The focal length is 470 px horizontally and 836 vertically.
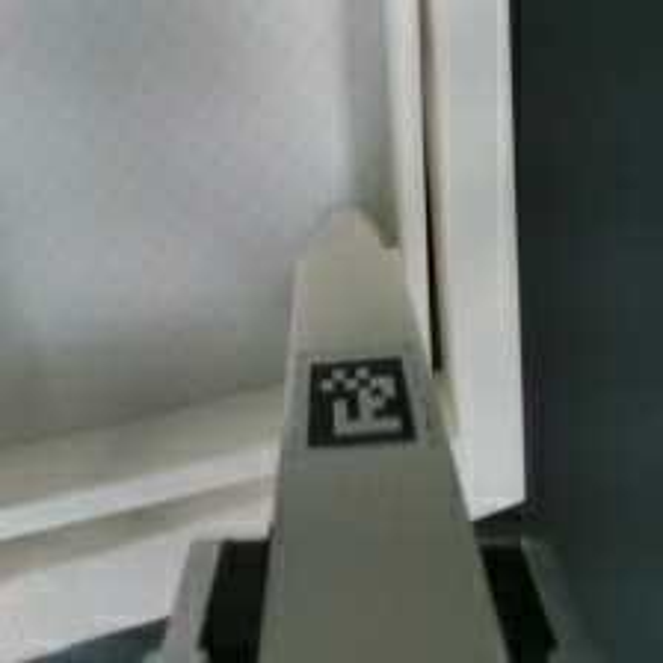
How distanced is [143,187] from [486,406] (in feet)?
0.412

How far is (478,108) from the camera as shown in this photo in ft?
0.439

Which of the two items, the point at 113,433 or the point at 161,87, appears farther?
the point at 113,433

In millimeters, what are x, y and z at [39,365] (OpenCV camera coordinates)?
(-113, 8, 179)

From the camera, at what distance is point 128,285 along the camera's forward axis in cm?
17.3

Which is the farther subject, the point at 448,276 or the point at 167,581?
the point at 167,581

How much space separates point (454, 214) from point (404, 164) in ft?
0.059

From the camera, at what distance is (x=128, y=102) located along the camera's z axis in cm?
15.8

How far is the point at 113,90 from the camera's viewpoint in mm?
157

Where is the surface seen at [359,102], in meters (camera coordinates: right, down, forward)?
(0.008, -0.043, 0.159)

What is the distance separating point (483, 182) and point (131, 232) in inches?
4.76

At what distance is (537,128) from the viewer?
0.163 m

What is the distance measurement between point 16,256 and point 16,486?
0.048 m

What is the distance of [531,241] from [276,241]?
0.305ft

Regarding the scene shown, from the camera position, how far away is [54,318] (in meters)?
0.175

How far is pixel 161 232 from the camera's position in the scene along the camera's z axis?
0.552ft

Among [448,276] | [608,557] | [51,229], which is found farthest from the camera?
[608,557]

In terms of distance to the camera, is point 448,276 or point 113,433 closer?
point 448,276

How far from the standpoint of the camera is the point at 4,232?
0.167 meters

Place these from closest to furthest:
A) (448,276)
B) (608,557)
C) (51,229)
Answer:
1. (448,276)
2. (51,229)
3. (608,557)

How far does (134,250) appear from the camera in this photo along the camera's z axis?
0.557ft

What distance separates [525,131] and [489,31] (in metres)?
0.042

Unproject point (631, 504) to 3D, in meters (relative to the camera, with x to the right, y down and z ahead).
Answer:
(0.124, 0.042, 0.197)
